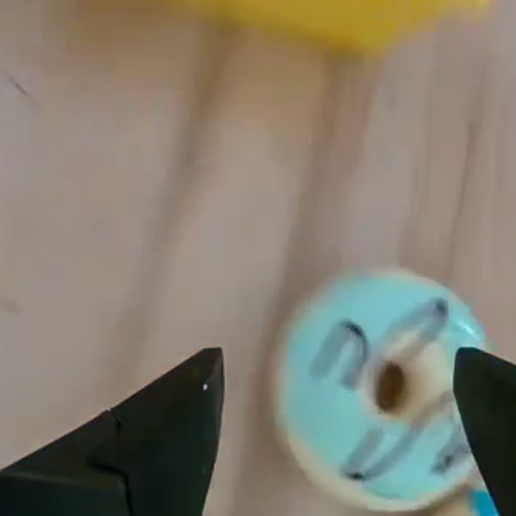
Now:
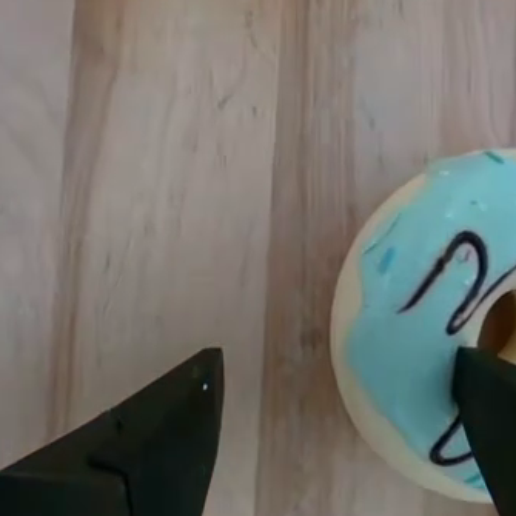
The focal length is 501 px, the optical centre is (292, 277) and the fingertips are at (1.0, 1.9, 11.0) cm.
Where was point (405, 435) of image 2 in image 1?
[324, 457]
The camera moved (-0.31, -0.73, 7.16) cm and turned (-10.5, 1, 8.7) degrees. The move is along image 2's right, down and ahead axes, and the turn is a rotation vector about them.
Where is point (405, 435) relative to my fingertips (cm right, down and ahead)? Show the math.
Match in image 1: (324, 457)
Lens distortion: small
Without the rotation = (324, 457) rotated by (10.5, -1, -8.7) degrees = (333, 353)
Shift in y = 353 - 435 = -82 px
Pixels from centre = 353 - 277 = 76 px
Depth = (focal length * move down - pixels from centre * move ahead) / shift = (501 * (-0.73) - 76 * 7.16) / (-82) = (-365.73 - 544.16) / (-82) = -909.89 / (-82) = 11.1 cm
Right of the camera = (x - centre x) * depth / focal length = (405 - 292) * 11.1 / 501 = 2.5 cm
Down from the camera = (y - centre y) * depth / focal length = (435 - 277) * 11.1 / 501 = 3.5 cm
Offset = (right, down, depth) - fingertips = (2.5, 3.5, 11.1) - (1.0, 1.9, 11.0) = (1.5, 1.6, 0.1) cm
Between the fingers? maybe
